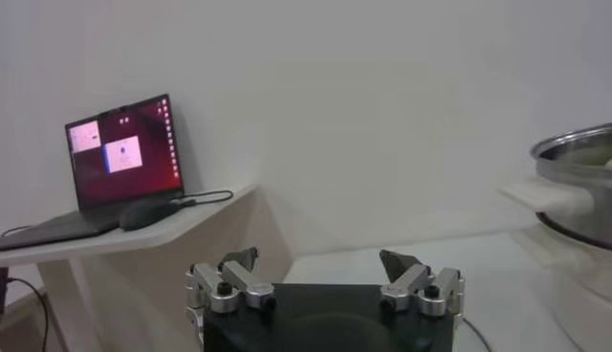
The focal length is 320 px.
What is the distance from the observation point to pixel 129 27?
85.4 cm

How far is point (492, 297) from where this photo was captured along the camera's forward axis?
1.479 feet

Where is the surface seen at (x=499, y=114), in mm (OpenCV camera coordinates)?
(382, -132, 618)

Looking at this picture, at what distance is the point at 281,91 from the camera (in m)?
0.747

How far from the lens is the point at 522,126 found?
2.003ft

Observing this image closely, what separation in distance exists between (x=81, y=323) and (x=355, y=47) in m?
0.952

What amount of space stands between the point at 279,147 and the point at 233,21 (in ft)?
1.062

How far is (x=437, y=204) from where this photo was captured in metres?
0.677

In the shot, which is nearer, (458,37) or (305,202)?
(458,37)

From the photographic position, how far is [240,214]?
826 millimetres

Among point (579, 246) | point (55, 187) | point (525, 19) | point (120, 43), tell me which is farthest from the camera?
point (55, 187)

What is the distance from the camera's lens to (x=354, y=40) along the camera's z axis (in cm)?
68.0

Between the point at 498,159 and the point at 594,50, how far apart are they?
23.8 centimetres

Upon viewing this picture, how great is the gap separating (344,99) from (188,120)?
1.382 feet

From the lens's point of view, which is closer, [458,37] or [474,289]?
[474,289]

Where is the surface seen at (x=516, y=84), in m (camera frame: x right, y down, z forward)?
(0.406, -0.186, 0.602)

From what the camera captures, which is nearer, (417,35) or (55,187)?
(417,35)

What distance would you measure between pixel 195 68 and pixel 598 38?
0.841 meters

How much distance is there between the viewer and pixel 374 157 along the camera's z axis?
0.703 m

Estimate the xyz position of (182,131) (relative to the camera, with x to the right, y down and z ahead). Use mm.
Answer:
(-335, -134, 851)

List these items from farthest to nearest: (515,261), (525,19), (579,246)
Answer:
1. (525,19)
2. (515,261)
3. (579,246)

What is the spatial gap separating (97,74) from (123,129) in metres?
0.195

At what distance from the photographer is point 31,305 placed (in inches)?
39.72
